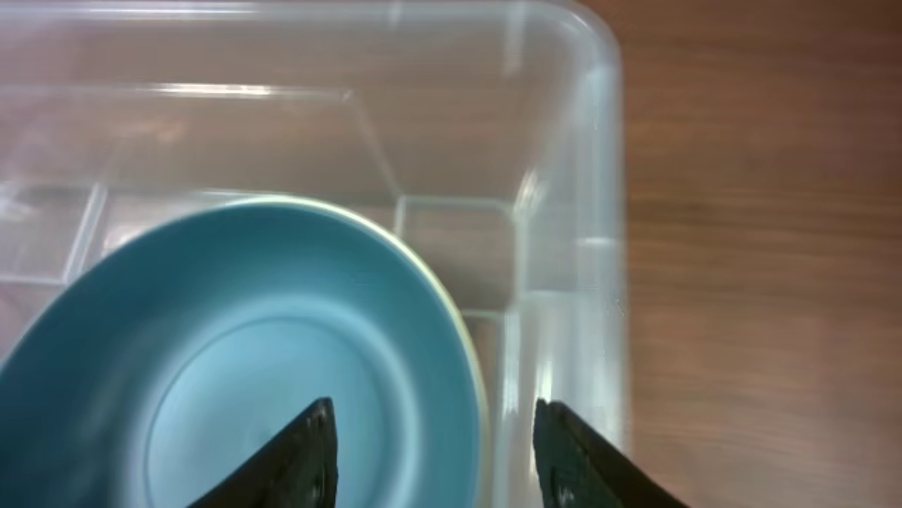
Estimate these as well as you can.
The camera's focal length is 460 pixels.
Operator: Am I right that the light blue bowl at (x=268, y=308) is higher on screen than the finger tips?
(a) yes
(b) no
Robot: (a) yes
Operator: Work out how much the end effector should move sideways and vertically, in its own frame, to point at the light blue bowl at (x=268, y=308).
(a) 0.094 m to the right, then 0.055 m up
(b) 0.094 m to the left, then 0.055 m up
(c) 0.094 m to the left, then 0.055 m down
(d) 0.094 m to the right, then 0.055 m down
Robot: (c) 0.094 m to the left, then 0.055 m down
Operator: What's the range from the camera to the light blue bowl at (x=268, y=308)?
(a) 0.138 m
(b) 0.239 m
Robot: (b) 0.239 m
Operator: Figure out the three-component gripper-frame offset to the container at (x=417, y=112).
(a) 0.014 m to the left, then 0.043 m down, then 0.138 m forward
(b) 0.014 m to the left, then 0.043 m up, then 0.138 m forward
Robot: (b) 0.014 m to the left, then 0.043 m up, then 0.138 m forward
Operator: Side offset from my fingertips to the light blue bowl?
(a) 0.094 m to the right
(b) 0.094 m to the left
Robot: (b) 0.094 m to the left
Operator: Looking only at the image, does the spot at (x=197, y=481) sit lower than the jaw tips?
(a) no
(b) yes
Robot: (b) yes
